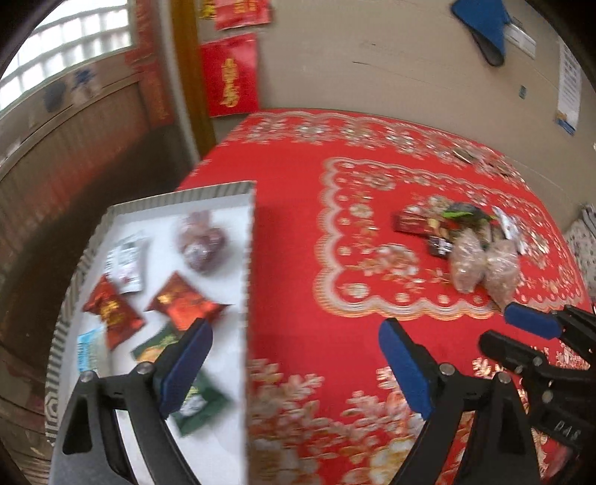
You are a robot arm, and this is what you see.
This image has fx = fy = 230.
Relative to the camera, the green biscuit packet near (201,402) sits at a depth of 13 centimetres.
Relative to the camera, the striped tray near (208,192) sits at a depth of 26 centimetres.
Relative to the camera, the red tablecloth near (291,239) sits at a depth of 25 centimetres.
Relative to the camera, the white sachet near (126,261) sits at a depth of 21 centimetres.
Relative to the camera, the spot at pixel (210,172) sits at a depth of 35 centimetres.
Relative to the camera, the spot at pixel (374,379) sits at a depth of 15 centimetres.
